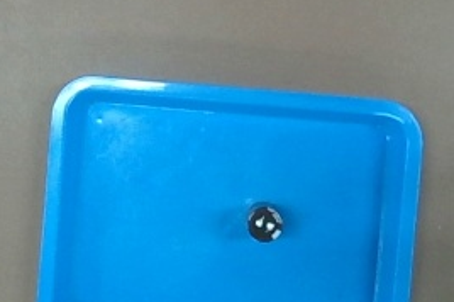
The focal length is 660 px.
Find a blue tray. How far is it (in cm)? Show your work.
Position in the image: (161, 284)
Edge pixels: (45, 218), (413, 250)
Size in the image = √((413 - 45)² + (250 - 218)²) = 369 px
Actual size ≈ 33.4 cm
Distance from the camera = focal length · actual size / size in the image = 660 · 33.4 / 369 = 59.7 cm
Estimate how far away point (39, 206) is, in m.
0.619
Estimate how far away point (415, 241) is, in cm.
61.9
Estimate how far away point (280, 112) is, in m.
0.606
